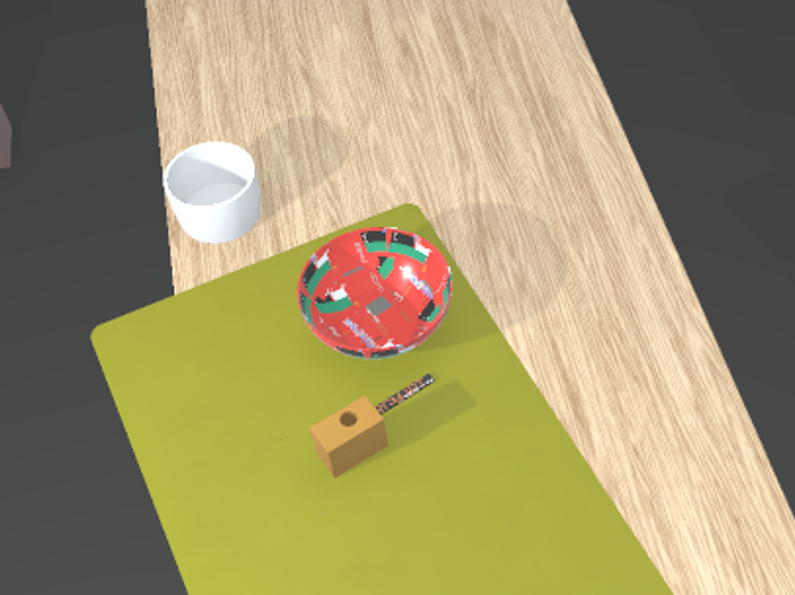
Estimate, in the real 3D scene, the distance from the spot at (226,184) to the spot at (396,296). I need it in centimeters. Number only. 27.4
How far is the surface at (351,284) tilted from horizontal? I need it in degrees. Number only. 43
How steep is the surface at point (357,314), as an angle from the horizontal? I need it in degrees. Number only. 0
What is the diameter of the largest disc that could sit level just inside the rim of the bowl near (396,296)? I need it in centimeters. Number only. 15.8
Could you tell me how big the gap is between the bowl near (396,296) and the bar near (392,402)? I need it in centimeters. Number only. 3.2
